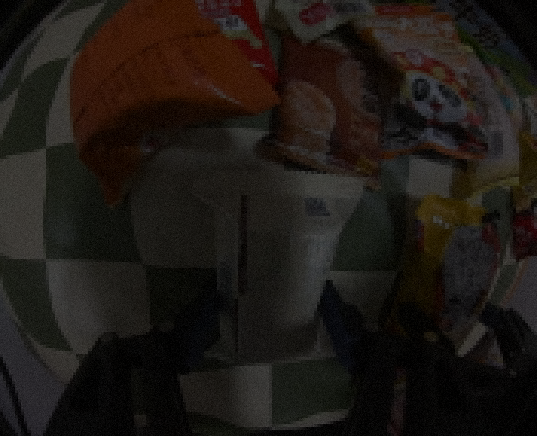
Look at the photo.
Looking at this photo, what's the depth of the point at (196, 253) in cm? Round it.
I'd estimate 10 cm.
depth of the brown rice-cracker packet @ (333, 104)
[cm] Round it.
It's about 9 cm away.
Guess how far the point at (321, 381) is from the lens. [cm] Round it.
It's roughly 12 cm from the lens.
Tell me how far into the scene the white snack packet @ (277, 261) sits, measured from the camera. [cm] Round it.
It's roughly 8 cm from the lens.
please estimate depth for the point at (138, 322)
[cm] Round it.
The point at (138, 322) sits about 10 cm away.
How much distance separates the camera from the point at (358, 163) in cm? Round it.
I'd say 10 cm.
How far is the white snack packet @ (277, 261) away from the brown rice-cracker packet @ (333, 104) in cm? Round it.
Around 8 cm.
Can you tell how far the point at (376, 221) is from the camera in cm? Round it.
Looks like 11 cm.
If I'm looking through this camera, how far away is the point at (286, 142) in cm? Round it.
Looks like 9 cm.
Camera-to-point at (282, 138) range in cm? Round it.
Somewhere near 9 cm.
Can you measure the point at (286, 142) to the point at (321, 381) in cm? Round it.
approx 16 cm
